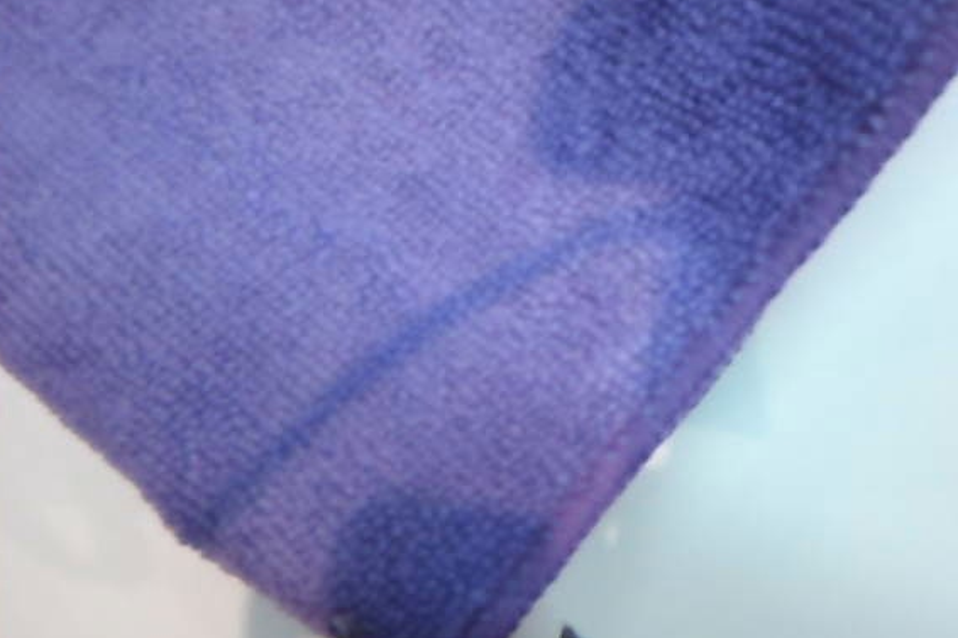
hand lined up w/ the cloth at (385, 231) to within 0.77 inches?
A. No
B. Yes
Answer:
A
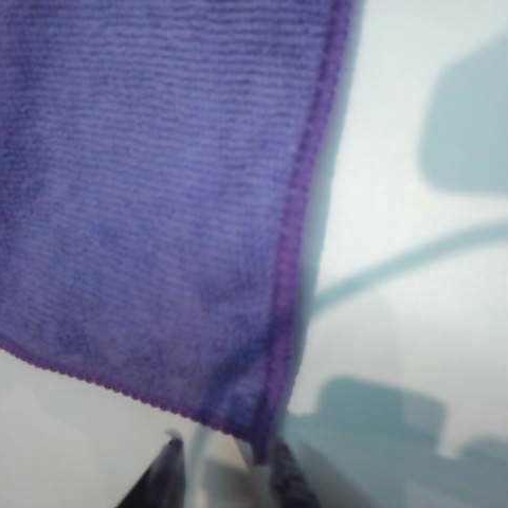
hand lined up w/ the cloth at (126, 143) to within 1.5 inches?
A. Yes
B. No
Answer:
B
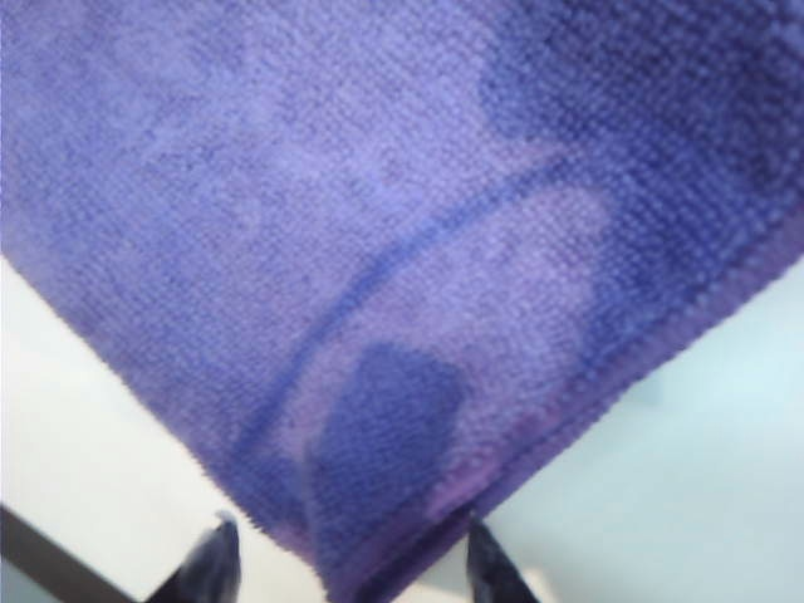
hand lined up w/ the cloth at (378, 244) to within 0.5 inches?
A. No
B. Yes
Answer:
A
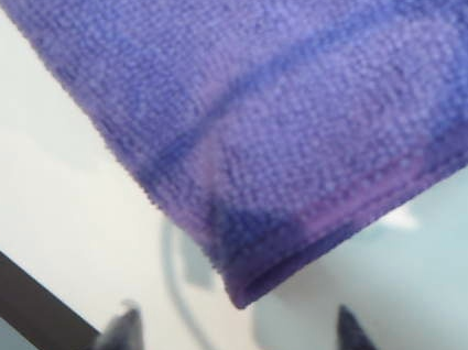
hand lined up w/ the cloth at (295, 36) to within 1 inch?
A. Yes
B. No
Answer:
B
